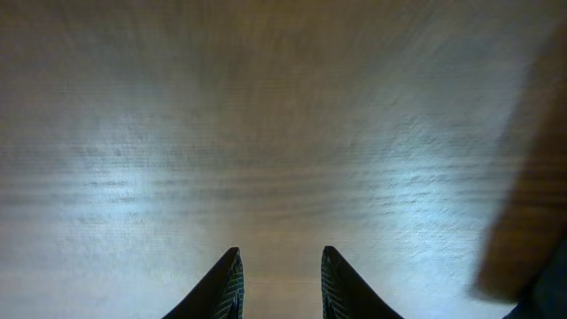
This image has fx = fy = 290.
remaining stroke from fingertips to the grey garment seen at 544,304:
5.1 centimetres.
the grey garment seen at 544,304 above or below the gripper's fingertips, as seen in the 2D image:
Below.
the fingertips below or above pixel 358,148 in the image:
Below.
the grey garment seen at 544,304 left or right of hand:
Right.
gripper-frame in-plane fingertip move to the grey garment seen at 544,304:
Right: 16.5 centimetres, then down: 8.9 centimetres.
